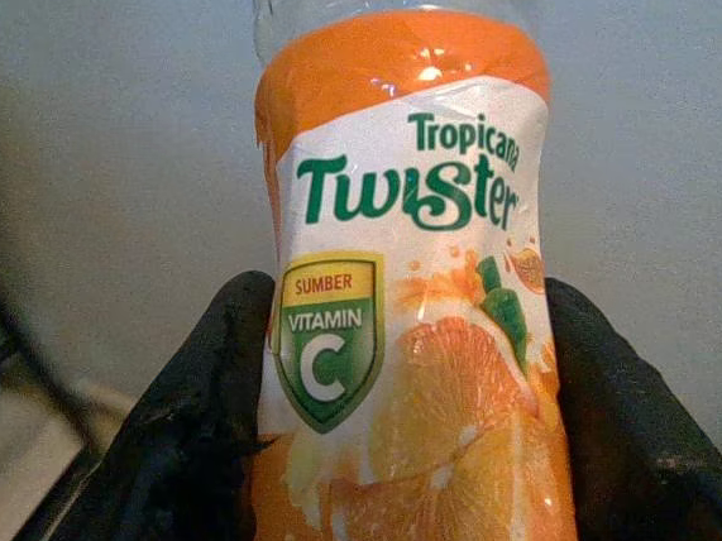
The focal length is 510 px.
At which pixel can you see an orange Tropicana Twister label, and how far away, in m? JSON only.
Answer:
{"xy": [411, 339], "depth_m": 0.066}

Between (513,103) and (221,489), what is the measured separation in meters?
0.067

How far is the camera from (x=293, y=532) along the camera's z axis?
2.55 inches

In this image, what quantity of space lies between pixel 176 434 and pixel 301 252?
0.093 ft

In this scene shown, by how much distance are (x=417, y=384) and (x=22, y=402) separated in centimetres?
91.2

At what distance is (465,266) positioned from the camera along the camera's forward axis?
0.069 meters

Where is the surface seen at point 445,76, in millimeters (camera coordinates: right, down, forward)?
(12, -28, 73)

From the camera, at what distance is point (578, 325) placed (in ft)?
0.259

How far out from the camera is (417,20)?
7.4 cm

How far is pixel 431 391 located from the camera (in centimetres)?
6.4

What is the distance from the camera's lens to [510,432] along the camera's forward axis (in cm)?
6.3

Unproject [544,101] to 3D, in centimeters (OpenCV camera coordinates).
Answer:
(3.0, -2.8, 8.3)

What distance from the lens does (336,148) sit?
0.240 feet

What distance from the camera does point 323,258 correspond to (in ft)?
0.234

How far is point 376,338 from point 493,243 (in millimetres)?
22
